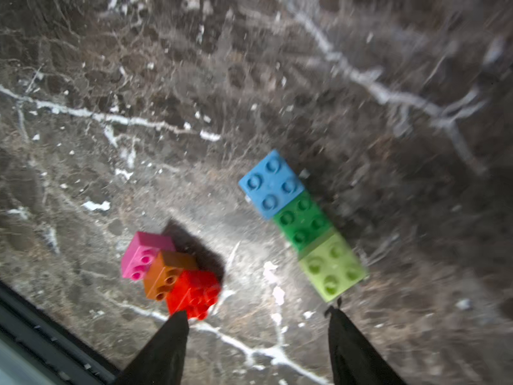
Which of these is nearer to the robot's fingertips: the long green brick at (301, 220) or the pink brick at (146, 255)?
the long green brick

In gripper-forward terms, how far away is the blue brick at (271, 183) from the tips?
71 mm

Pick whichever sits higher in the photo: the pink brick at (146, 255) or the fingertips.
the pink brick at (146, 255)

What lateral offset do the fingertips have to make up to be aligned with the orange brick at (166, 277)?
left: 69 mm

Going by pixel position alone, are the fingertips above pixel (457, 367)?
yes

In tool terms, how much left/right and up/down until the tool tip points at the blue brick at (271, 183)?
right: 10 mm, up: 31 mm

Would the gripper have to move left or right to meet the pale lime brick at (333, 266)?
right

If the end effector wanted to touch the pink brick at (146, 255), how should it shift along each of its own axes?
left: 86 mm, down: 26 mm, forward: 70 mm

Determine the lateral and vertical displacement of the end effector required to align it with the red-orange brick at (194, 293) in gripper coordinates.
left: 48 mm, down: 49 mm

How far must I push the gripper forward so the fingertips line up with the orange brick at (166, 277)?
60 mm

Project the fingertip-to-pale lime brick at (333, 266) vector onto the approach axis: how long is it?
44 mm

